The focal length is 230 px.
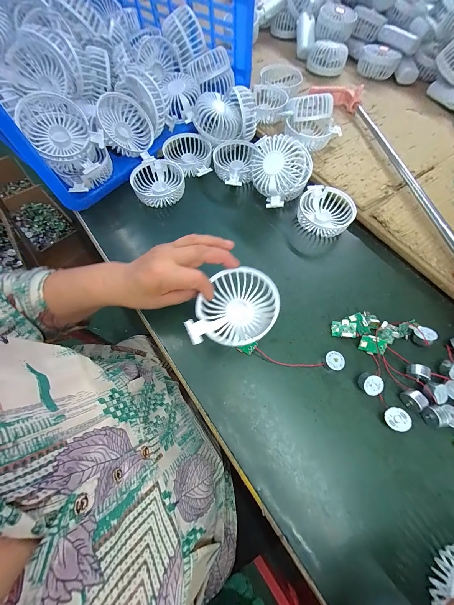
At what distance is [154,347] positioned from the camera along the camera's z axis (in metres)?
0.500

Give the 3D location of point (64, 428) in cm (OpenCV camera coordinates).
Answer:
(-14.8, 11.5, 20.8)

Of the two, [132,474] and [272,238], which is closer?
[132,474]

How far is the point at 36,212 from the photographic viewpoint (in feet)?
2.884

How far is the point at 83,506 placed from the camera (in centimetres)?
18.0

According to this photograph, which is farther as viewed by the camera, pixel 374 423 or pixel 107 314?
pixel 107 314

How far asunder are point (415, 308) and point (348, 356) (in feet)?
0.452

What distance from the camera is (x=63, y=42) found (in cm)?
33.2

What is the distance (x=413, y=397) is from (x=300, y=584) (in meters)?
0.788

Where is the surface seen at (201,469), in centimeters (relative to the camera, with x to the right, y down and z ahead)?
(-3.5, 23.5, 32.2)

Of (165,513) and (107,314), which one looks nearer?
(165,513)

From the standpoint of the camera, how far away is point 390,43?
0.527m

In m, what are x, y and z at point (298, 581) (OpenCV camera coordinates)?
(0.205, 0.804, 0.661)

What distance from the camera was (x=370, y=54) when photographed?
0.533 metres

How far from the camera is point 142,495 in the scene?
0.238 m

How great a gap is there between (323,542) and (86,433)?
257 millimetres

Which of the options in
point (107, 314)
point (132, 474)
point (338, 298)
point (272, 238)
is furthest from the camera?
point (107, 314)

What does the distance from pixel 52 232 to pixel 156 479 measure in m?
0.982

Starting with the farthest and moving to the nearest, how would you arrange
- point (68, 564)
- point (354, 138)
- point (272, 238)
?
point (354, 138) > point (272, 238) > point (68, 564)

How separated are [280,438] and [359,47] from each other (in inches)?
33.42

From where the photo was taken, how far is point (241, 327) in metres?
0.275

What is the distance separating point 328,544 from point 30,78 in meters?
0.697

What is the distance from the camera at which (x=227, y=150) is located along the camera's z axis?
0.453m
